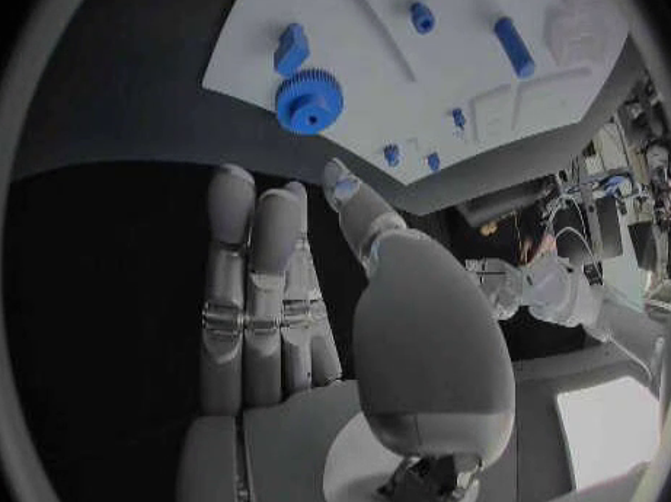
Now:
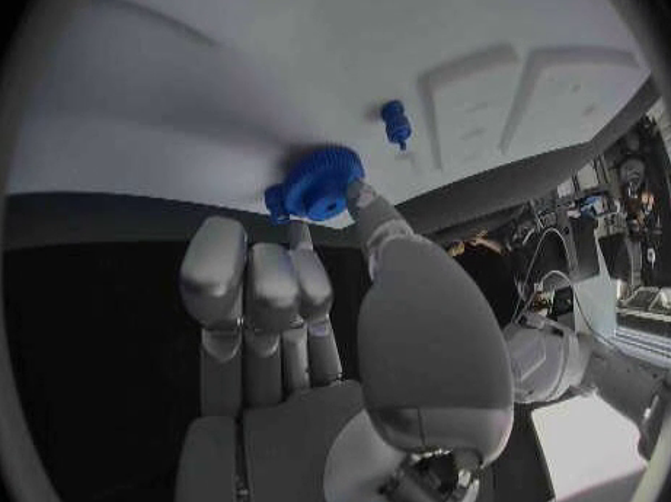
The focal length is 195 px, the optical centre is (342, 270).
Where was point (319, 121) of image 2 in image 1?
[427, 113]
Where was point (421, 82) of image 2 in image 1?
[470, 99]
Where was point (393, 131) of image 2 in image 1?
[458, 121]
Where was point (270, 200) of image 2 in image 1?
[389, 150]
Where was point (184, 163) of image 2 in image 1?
[361, 120]
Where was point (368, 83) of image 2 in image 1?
[450, 100]
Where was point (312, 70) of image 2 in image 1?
[433, 94]
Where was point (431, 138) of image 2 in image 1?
[472, 124]
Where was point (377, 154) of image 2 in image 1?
[445, 131]
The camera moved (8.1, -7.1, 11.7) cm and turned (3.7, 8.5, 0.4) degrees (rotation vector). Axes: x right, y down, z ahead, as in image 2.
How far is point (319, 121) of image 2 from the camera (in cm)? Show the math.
Match in image 1: (427, 113)
Lens distortion: too large to triangulate
Depth ≈ 9.2 cm
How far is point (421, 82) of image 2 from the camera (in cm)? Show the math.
Match in image 1: (470, 99)
Lens distortion: too large to triangulate
Depth ≈ 7.6 cm
